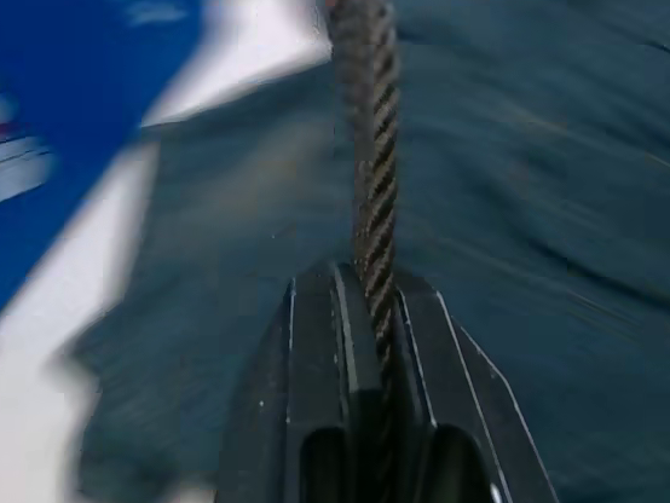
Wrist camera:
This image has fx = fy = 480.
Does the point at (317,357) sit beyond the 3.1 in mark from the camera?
No.
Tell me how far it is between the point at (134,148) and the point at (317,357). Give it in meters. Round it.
They're about 0.34 m apart.
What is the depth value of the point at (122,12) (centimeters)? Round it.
Roughly 32 cm.
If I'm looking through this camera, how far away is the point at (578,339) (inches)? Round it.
Looks like 7 in.
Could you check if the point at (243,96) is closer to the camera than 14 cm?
No.
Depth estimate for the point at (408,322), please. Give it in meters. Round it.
Around 0.07 m.
